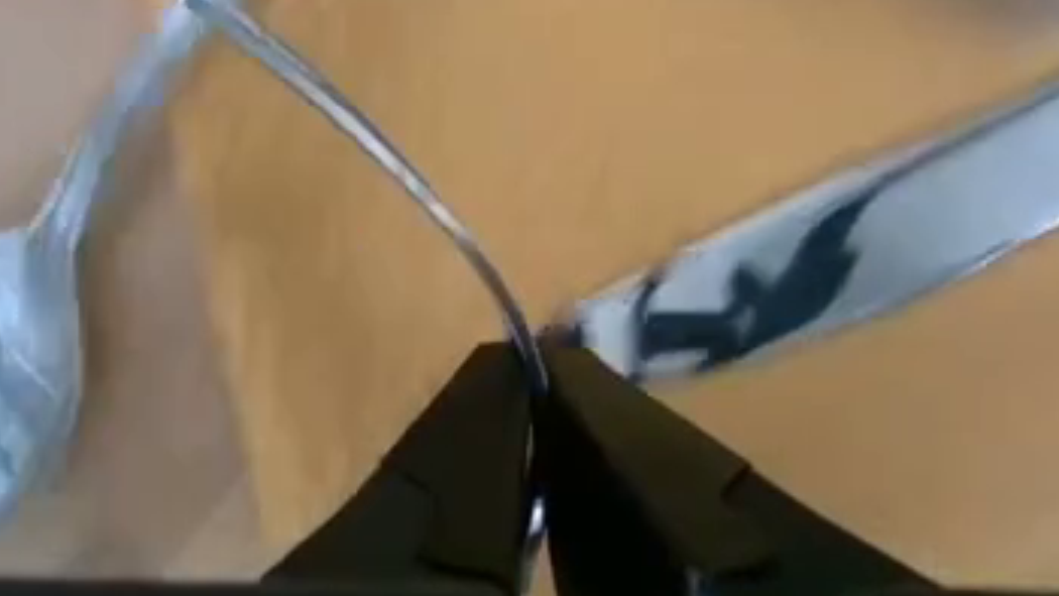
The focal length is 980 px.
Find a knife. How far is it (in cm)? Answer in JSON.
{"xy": [885, 231], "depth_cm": 14.5}
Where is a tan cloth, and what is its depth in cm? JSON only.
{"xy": [624, 22], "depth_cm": 14.6}
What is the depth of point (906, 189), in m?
0.146
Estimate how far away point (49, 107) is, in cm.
14.5
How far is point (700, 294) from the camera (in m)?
0.143
